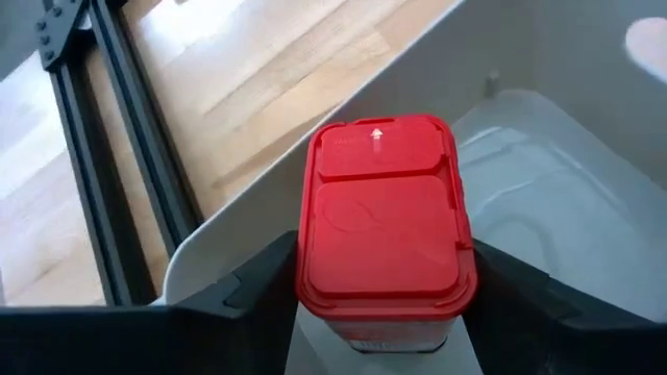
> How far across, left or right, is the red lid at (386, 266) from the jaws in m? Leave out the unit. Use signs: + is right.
0.003
